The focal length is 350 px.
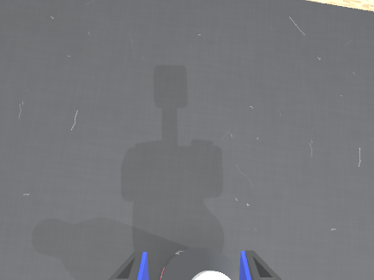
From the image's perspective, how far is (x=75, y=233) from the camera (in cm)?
35.8

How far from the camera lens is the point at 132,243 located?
1.181 feet

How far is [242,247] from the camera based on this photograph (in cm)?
37.0

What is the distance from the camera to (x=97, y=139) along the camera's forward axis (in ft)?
1.288

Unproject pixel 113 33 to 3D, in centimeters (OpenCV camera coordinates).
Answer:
(-9.1, -13.2, 43.8)

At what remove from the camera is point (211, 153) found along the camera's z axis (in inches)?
15.77

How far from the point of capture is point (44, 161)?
0.379 metres

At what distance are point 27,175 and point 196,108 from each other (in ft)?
0.667

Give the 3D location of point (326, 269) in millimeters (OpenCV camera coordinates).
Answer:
(153, 143, 371)

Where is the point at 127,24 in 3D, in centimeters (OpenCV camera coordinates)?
(-7.5, -14.4, 44.4)

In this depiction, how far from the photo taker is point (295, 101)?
43.3cm

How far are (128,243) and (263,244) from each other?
147mm

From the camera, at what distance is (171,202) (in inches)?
14.88

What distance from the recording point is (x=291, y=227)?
0.382 metres
